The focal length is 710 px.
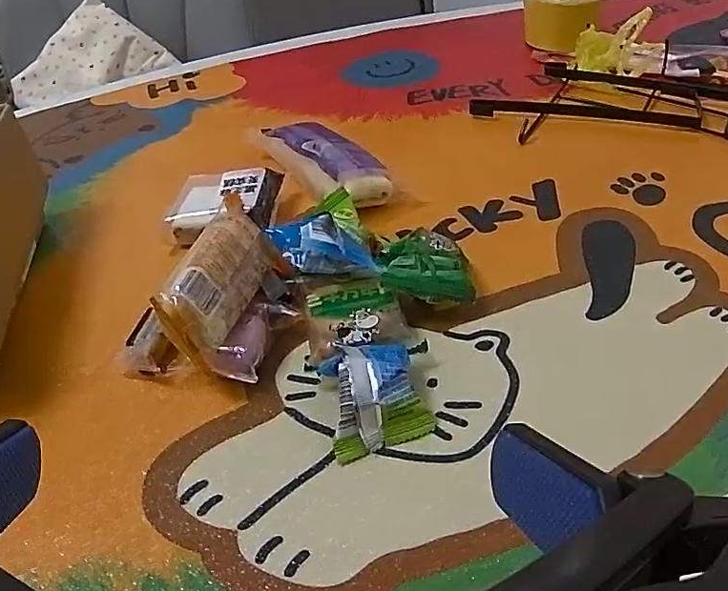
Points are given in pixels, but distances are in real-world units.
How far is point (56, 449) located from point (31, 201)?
200 mm

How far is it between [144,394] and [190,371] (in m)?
0.028

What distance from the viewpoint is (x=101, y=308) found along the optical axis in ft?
1.412

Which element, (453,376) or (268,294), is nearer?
(453,376)

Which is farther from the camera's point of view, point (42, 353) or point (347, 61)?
point (347, 61)

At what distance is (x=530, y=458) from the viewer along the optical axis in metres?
0.120

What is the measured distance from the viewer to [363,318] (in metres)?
0.373

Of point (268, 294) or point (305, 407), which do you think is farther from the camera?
point (268, 294)

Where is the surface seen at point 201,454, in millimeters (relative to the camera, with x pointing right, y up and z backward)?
(-78, -79, -339)

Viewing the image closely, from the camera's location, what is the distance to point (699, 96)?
0.572 metres

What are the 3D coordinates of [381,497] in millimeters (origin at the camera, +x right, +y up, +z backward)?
(9, -91, -315)

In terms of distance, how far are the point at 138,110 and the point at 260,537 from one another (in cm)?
49.5

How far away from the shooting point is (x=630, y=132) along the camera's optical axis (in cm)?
54.2

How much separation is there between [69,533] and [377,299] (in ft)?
0.649

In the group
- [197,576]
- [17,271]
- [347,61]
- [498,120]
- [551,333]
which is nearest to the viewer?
[197,576]

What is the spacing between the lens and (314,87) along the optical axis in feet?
2.147

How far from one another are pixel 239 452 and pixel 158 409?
0.180ft

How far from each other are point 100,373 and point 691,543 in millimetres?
357

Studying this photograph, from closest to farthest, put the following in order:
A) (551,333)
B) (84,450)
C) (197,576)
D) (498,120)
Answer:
(197,576) → (84,450) → (551,333) → (498,120)

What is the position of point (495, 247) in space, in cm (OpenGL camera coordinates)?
(8.3, 3.0, -44.6)

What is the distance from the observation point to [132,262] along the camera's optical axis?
1.522 ft

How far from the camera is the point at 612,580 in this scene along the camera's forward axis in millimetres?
72

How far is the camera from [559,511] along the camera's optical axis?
0.110 metres
